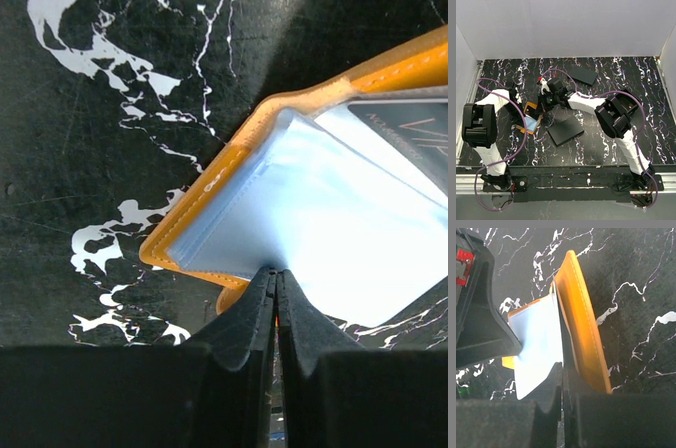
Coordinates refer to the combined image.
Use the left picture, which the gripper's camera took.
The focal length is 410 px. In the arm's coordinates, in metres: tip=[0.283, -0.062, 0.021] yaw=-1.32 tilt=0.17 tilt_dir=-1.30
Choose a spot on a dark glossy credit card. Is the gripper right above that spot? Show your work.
Dark glossy credit card: at (443, 140)
Spot straight below the gripper: (271, 257)
Gap right in the image ≈ 0.039 m
Gap up in the image ≈ 0.066 m
Image right, in the arm's axes = (cos(yaw), sin(yaw)) = (cos(-1.32), sin(-1.32)) = (0.248, -0.969)
Image up, in the arm's axes = (-sin(yaw), cos(yaw)) = (0.969, 0.248)
Move = gap right × image right + gap up × image up = 0.039 × (0.248, -0.969) + 0.066 × (0.969, 0.248) = (0.074, -0.021) m
Goal = tip + move = (0.283, -0.062) + (0.074, -0.021) = (0.357, -0.083) m
Distance to move = √(0.074² + (-0.021)²) = 0.077 m
Lined up (within 0.02 m)? 0.077 ≥ 0.02, so no
